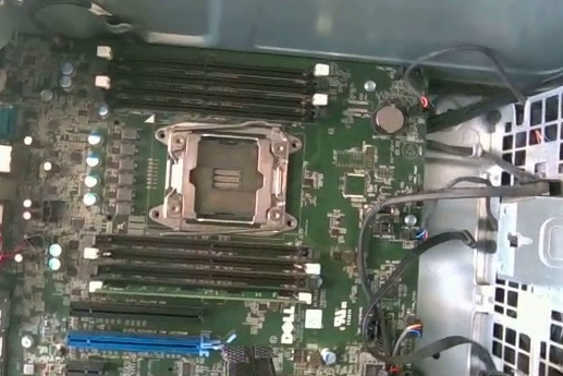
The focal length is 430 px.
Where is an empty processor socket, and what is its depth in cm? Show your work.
Position in the image: (222, 177)
Endpoints: (167, 174), (287, 179)
Apparent size = sqrt((287 - 167)^2 + (179 - 174)^2) = 120 px
True size ≈ 8.4 cm
Distance = focal length * true size / apparent size = 430 * 8.4 / 120 = 30.1 cm
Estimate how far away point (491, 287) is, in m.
0.32
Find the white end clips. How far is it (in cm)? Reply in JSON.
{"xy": [311, 270], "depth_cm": 29.0}
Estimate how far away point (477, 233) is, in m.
0.33
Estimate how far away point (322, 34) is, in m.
0.28
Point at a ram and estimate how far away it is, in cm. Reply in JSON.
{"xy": [195, 287], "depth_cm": 30.0}
